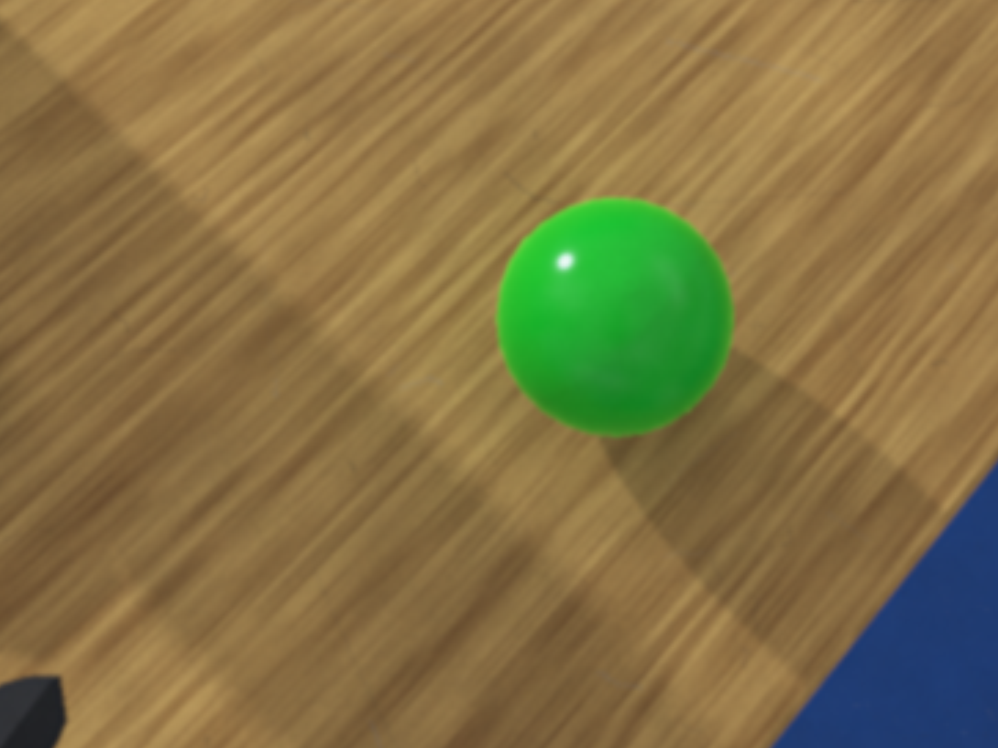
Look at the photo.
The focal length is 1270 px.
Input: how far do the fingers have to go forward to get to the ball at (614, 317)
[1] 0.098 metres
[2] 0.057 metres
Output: [1] 0.098 metres
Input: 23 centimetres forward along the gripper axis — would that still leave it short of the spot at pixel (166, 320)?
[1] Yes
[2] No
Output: [2] No
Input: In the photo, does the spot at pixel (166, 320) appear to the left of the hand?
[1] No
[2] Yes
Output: [2] Yes
